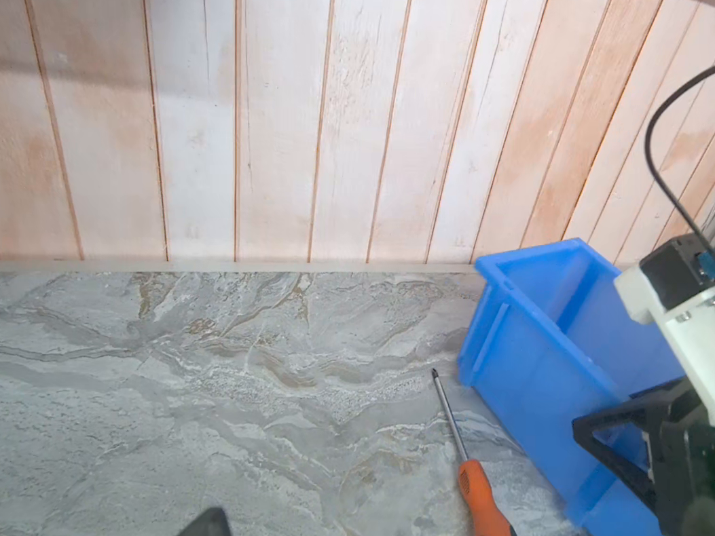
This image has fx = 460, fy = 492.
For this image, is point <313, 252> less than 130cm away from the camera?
Yes
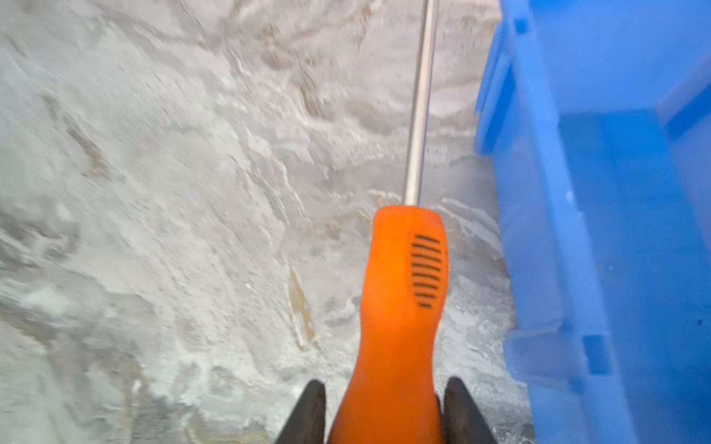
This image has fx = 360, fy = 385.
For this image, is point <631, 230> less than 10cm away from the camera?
No
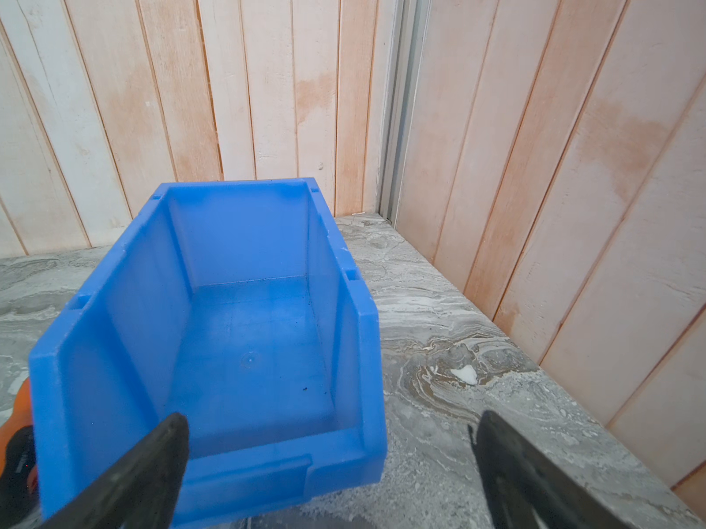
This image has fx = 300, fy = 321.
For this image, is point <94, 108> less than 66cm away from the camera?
Yes
